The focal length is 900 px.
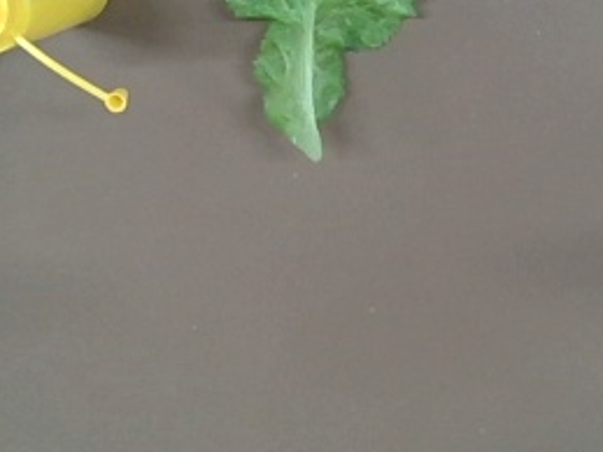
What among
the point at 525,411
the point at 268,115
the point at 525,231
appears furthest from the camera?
the point at 525,411

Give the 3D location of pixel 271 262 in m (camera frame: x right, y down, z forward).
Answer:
(-0.019, 0.023, 0.599)

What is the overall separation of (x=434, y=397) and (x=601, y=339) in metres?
0.118

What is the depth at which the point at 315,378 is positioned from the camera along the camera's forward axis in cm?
62.4

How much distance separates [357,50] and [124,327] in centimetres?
24.7

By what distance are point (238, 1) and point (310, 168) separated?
11.5 cm

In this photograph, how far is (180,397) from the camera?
25.12 inches

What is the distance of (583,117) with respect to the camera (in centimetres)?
54.8

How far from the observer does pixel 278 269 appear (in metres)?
0.600

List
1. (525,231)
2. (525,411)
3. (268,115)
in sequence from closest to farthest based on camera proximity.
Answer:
1. (268,115)
2. (525,231)
3. (525,411)

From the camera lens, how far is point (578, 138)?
0.553m

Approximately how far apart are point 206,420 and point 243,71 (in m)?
0.248

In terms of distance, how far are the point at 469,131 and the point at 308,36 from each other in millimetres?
119

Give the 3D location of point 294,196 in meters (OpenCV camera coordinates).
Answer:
(-0.004, -0.019, 0.583)

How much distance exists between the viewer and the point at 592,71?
0.538 m

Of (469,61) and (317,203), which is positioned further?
(317,203)

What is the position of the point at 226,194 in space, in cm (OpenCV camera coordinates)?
(-4.8, -2.1, 58.6)

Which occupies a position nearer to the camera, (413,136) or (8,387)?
(413,136)

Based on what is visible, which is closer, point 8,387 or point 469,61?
point 469,61

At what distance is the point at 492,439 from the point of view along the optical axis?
0.626m

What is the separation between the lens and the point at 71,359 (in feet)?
2.088

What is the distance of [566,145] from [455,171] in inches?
2.80

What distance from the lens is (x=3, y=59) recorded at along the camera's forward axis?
571mm
